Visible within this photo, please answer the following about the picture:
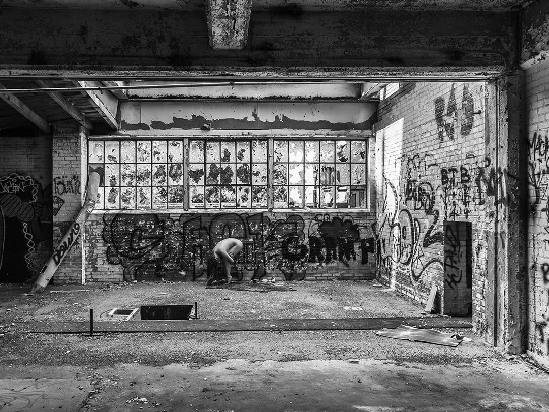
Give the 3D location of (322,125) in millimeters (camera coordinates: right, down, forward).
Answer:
(1142, -1942, 11240)

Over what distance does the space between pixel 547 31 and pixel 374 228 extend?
6.68 m

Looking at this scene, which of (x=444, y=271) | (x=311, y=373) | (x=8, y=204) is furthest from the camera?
(x=8, y=204)

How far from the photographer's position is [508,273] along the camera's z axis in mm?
5481

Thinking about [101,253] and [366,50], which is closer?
[366,50]

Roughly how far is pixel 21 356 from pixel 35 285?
456 centimetres

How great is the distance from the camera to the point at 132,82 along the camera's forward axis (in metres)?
10.2

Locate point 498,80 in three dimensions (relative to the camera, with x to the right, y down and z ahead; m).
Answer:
(2.61, -1.47, 5.60)

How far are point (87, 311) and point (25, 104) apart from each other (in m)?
4.00

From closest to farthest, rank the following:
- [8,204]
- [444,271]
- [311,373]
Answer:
1. [311,373]
2. [444,271]
3. [8,204]

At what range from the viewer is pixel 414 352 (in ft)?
18.9

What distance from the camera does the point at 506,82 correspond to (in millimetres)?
5507

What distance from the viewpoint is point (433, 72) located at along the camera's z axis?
553cm

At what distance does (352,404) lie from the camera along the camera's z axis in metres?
4.18

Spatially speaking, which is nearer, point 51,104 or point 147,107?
point 51,104

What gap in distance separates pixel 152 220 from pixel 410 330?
21.0 feet

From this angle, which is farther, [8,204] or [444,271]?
[8,204]

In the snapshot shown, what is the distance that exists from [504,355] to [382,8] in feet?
13.7

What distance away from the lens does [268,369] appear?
505 centimetres

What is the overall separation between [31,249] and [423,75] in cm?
915

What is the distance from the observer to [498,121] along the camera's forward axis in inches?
221

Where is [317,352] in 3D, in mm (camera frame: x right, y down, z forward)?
(503, 1743, 5655)

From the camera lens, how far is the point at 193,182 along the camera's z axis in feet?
36.1
